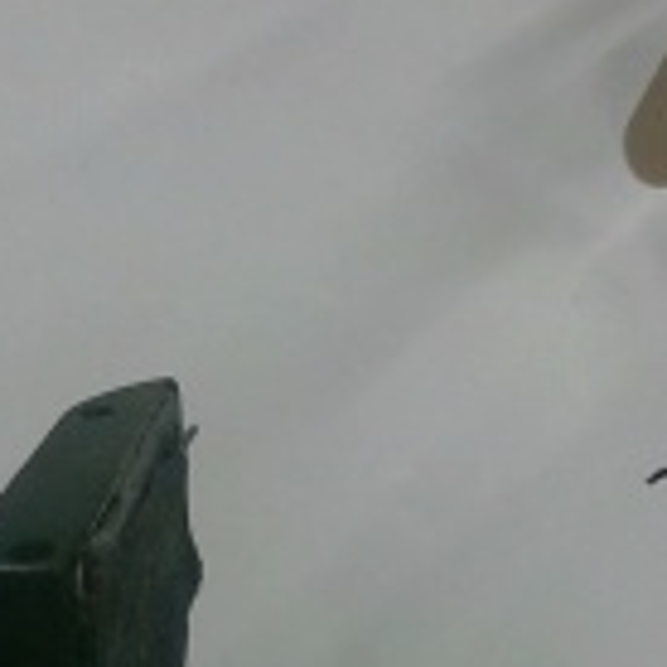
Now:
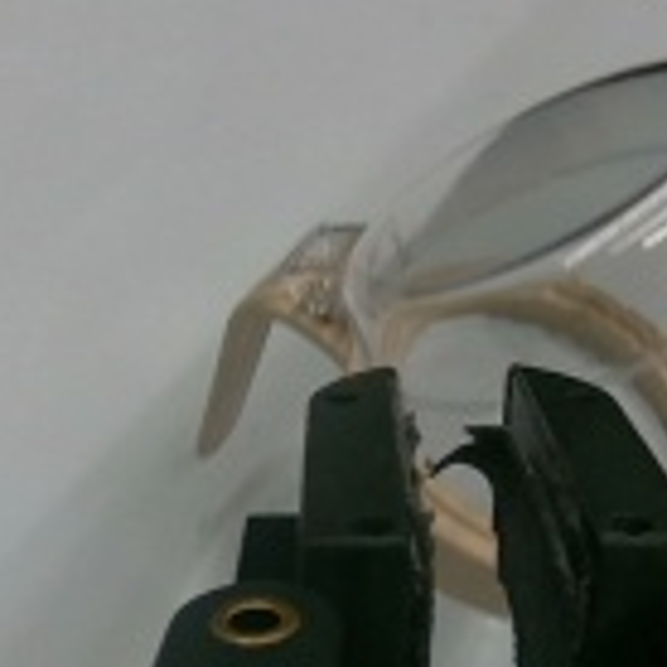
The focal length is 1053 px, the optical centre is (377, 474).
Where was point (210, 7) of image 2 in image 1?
out of view
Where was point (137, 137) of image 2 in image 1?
out of view
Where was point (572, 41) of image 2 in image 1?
out of view
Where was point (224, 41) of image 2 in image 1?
out of view
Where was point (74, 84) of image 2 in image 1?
out of view
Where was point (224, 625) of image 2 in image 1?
on the gripper
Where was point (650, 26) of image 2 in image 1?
out of view
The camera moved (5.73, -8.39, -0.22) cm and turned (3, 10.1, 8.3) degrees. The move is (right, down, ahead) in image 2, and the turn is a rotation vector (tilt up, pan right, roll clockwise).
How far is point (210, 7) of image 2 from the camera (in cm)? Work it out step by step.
Match in image 1: out of view, so can't triangulate
Estimated depth ≈ 42.5 cm
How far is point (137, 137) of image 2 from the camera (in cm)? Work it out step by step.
Match in image 1: out of view, so can't triangulate
Estimated depth ≈ 36.6 cm
